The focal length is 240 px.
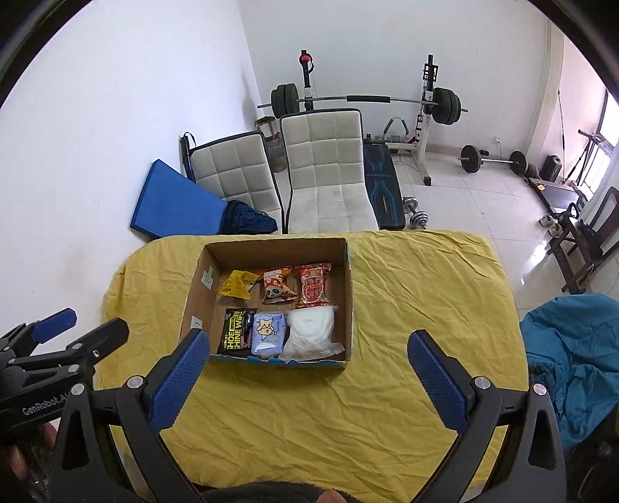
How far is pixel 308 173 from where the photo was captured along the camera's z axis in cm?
122.1

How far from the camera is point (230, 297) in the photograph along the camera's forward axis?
0.578m

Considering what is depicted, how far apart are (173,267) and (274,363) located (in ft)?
1.538

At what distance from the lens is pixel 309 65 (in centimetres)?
137.8

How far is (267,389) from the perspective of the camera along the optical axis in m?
0.453

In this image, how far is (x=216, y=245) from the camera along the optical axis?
0.546 meters

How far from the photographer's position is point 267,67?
157.6cm

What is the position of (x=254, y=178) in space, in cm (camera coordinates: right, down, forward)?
(-25.4, -40.4, 108.1)

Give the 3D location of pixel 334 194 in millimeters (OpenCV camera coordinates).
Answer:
(146, -366, 1235)

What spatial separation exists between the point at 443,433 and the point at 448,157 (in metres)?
2.608

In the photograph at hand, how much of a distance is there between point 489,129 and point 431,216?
1.479 meters

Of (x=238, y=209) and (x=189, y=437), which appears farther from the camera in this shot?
(x=238, y=209)

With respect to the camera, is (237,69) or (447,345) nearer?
(447,345)

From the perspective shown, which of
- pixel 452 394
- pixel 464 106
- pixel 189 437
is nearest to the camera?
pixel 452 394

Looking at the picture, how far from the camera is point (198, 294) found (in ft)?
1.673

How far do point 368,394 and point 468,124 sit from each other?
104.00 inches

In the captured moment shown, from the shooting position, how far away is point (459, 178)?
73.42 inches

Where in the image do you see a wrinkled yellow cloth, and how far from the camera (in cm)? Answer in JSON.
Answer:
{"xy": [418, 294], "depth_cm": 52.9}
